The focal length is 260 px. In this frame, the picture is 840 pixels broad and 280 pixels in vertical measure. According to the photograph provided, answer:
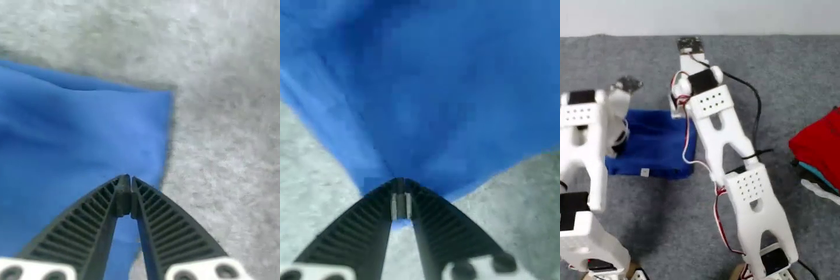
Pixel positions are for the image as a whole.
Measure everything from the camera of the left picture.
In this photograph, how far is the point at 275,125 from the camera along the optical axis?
0.173m

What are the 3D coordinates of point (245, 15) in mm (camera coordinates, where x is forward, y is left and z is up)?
(165, -67, 78)

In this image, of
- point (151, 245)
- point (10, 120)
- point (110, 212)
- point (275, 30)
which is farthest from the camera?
point (10, 120)

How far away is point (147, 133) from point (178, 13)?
3.19 inches

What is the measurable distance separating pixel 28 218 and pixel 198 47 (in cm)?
17.2

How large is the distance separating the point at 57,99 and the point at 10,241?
0.373 feet

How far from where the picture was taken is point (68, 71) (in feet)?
0.604

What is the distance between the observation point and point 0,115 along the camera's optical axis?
187 millimetres

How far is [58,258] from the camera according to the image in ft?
0.259

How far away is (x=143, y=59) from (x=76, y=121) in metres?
0.063

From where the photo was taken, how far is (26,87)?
181mm

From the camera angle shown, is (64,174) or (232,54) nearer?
(232,54)

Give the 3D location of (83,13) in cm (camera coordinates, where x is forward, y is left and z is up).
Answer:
(17.7, 3.7, 8.4)

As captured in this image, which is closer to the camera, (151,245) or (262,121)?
(151,245)

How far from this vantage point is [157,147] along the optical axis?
0.605ft

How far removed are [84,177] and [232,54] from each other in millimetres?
131

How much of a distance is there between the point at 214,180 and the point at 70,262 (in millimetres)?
128

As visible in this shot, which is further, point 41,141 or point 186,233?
point 41,141

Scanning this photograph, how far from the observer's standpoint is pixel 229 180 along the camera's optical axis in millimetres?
182

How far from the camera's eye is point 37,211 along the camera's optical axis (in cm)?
19.9

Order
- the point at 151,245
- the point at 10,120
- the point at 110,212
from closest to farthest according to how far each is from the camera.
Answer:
the point at 151,245, the point at 110,212, the point at 10,120

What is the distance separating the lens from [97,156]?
0.189 meters

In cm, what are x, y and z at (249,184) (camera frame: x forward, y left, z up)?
(18.1, -7.6, -3.1)
